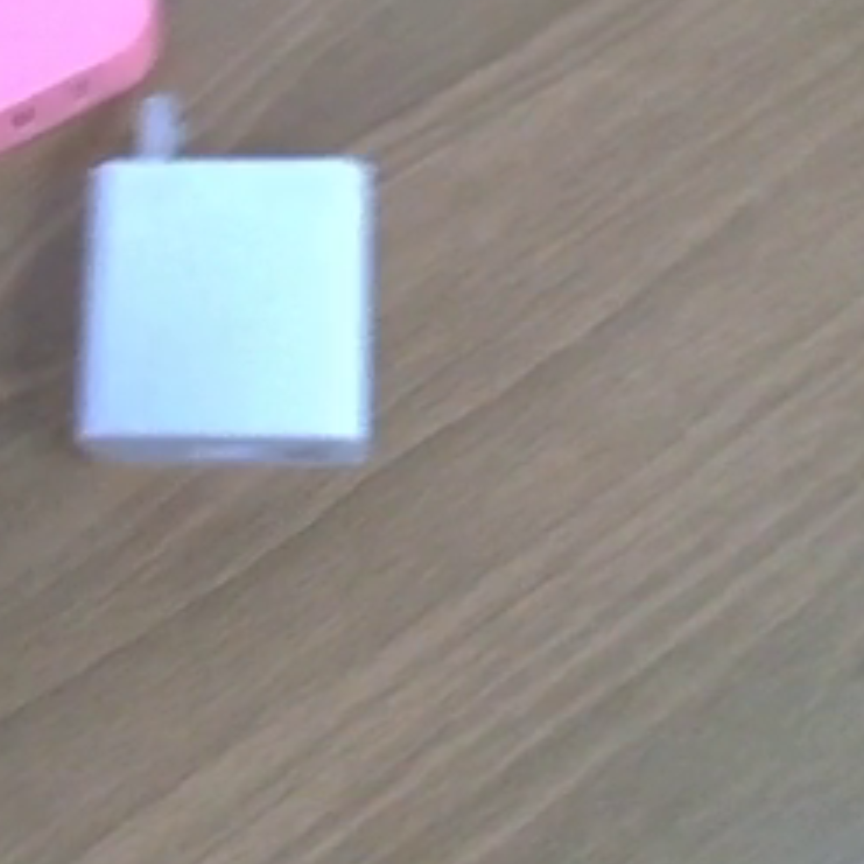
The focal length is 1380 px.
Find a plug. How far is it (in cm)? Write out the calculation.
Location: (229, 264)
Edges: (85, 279), (372, 279)
Size in the image = 372 - 85 = 287 px
Actual size ≈ 5.0 cm
Depth = focal length · actual size / size in the image = 1380 · 5.0 / 287 = 24.0 cm
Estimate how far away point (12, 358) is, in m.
0.27
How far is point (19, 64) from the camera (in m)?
0.26
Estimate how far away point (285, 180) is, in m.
0.24
